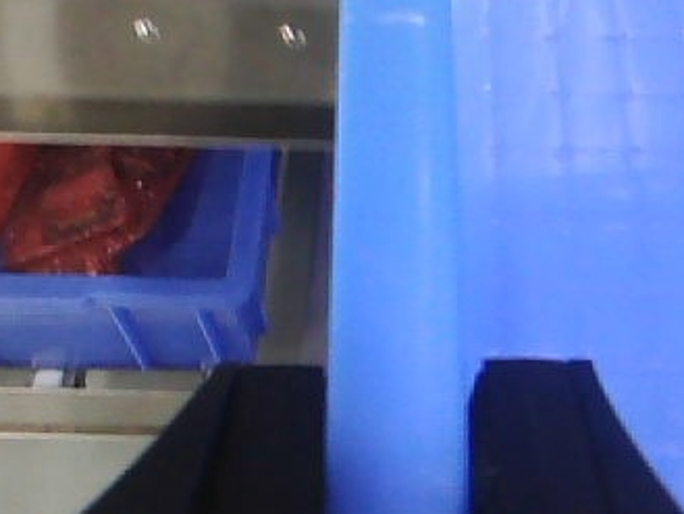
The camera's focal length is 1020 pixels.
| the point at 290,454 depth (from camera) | 10 cm. |
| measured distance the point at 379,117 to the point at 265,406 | 4 cm. |
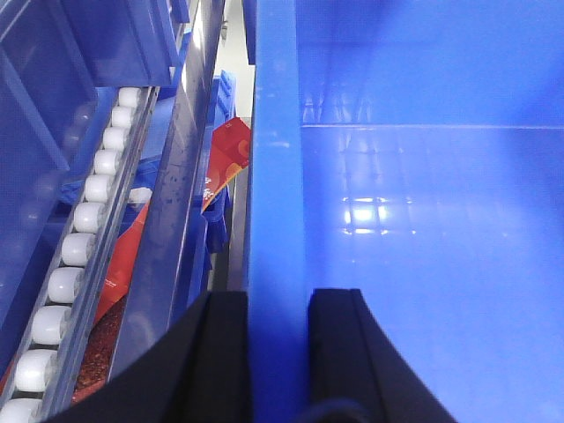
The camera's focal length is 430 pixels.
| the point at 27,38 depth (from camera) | 35 cm. |
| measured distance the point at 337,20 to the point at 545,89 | 16 cm. |
